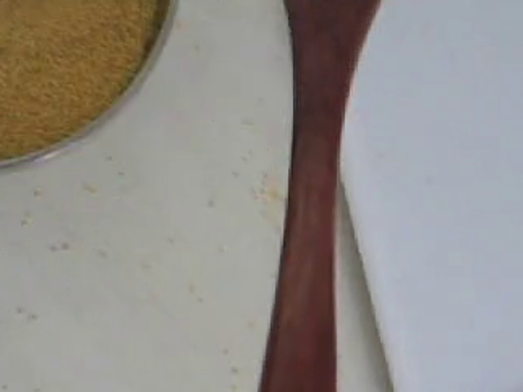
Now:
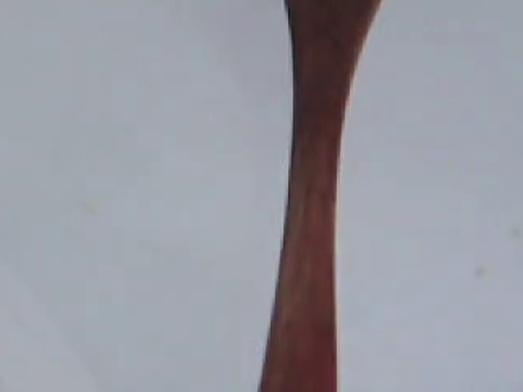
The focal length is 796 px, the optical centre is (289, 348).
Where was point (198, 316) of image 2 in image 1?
[450, 252]
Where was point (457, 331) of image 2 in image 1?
out of view
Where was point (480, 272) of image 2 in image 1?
out of view
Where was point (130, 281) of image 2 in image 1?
[426, 220]
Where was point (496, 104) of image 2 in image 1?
out of view
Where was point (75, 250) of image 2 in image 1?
[406, 193]
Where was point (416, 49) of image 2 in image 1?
out of view
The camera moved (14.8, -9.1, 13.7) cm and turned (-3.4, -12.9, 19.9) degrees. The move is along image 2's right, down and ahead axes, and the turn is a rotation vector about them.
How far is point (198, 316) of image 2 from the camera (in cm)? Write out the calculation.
Match in image 1: (450, 252)
Lens distortion: small
With the camera's turn undone = (450, 252) rotated by (3.4, 12.9, -19.9) degrees = (592, 110)
Shift in x = 592 - 198 = 394 px
Pixels from centre = 592 - 289 = 303 px
Depth = (focal length * move right - pixels from centre * move ahead) / shift = (796 * 14.8 - 303 * 13.7) / 394 = (11780.8 - 4151.1) / 394 = 7629.7 / 394 = 19.4 cm
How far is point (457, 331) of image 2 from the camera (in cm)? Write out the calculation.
Match in image 1: out of view, so can't triangulate
Depth by eye ≈ 19.9 cm
